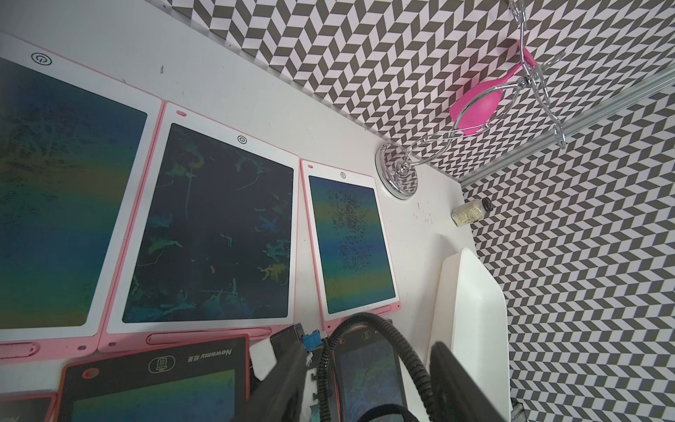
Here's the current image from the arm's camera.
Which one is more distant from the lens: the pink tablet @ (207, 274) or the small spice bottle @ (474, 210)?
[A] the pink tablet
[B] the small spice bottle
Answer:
[B]
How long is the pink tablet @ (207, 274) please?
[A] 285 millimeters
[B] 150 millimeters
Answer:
[A]
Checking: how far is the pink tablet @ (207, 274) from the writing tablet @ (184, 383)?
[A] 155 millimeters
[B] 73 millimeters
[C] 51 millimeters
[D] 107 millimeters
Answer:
[D]
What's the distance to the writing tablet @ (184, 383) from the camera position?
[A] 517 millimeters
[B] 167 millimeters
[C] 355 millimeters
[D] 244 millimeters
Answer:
[D]
